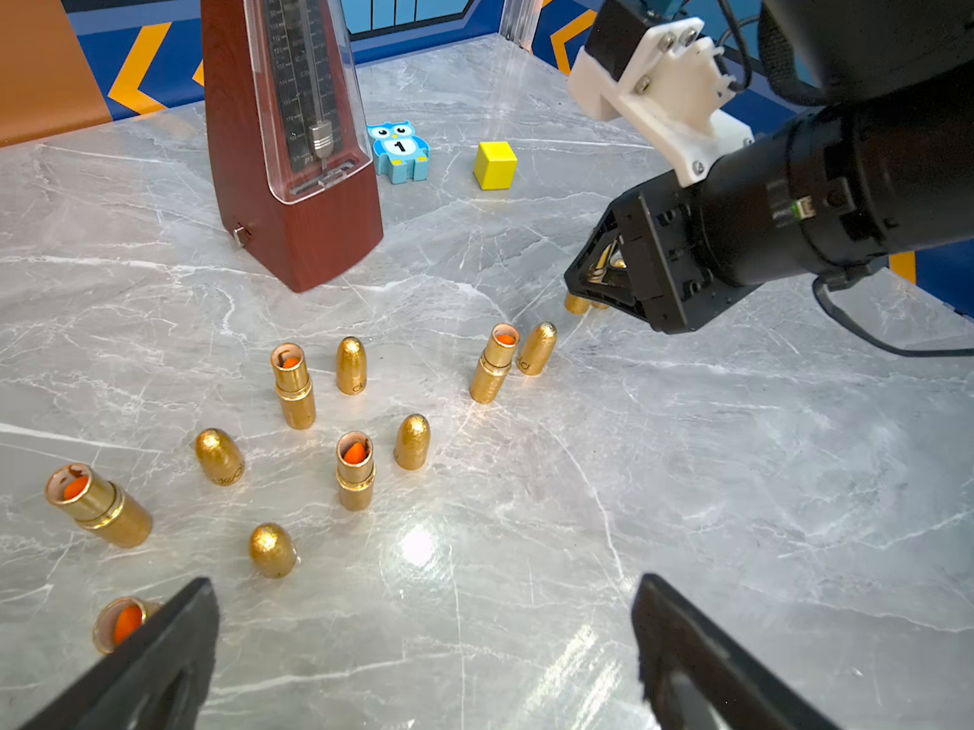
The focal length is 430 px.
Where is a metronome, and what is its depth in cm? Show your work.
Position in the image: (296, 180)
Opposite edges: (208, 146), (363, 115)
Apparent span = √((363 - 208)² + (146 - 115)²) = 158 px
Actual span ≈ 10.5 cm
Depth = focal length · actual span / apparent span = 430 · 10.5 / 158 = 28.6 cm
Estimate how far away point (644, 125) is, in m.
0.20
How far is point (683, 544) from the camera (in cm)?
24.5
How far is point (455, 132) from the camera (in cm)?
46.8
